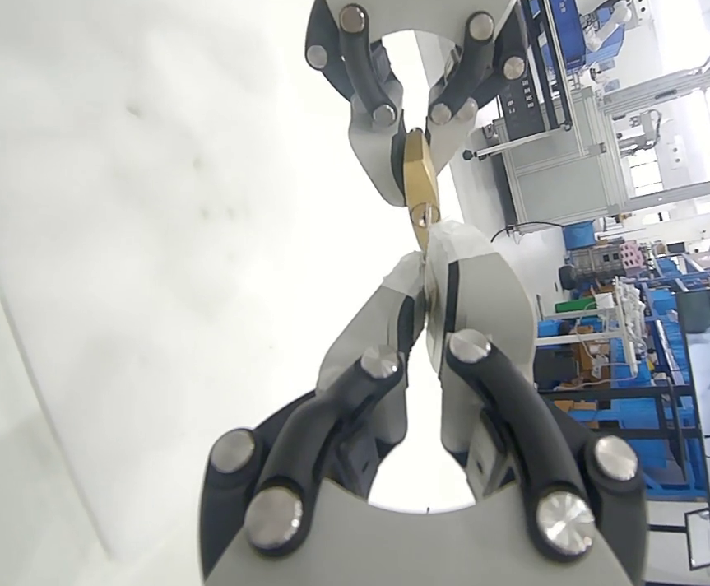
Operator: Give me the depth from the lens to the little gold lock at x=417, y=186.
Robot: 150 mm
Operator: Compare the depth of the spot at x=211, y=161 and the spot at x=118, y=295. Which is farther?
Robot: the spot at x=211, y=161
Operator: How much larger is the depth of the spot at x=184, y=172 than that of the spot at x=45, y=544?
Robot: 55 mm
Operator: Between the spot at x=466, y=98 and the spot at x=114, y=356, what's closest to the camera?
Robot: the spot at x=466, y=98
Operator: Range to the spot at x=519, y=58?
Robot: 132 mm
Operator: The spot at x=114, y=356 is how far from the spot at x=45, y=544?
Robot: 77 mm
